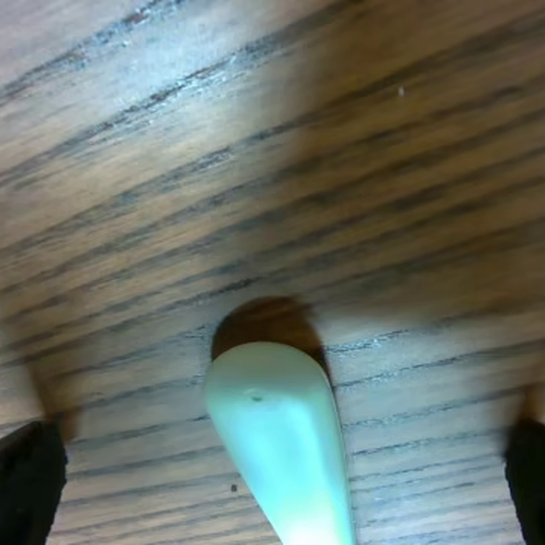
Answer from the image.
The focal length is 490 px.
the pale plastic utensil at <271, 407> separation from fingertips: 2 centimetres
